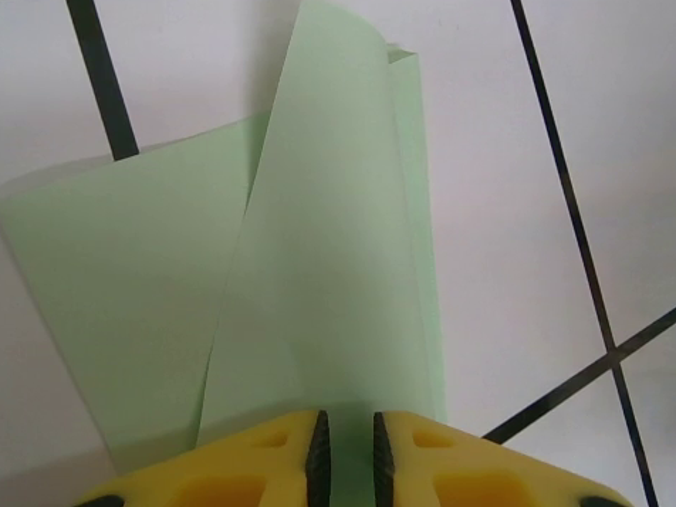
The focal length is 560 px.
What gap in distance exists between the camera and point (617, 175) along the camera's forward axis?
0.149m

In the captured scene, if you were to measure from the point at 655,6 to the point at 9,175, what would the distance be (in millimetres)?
181

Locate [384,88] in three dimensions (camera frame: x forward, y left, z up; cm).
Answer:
(10.8, -0.9, 3.2)

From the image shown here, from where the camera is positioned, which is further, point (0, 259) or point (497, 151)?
point (497, 151)

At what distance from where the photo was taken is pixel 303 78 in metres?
0.100

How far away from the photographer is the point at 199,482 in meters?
0.071

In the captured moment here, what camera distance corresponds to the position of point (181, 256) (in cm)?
8.9

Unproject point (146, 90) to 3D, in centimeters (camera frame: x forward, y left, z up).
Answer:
(8.8, 3.0, 2.6)

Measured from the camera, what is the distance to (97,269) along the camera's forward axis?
8.3 cm

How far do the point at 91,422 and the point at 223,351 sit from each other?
0.85 inches

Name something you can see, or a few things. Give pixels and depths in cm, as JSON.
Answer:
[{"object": "paper", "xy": [317, 243], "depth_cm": 10.0}]

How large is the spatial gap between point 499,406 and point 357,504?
4.0 centimetres

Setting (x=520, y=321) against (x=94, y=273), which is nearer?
(x=94, y=273)

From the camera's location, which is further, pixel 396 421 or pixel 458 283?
pixel 458 283

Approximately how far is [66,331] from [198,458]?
0.026m

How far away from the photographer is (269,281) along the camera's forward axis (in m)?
0.096

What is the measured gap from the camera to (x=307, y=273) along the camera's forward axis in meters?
0.099

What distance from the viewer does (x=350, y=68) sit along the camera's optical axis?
4.11 inches
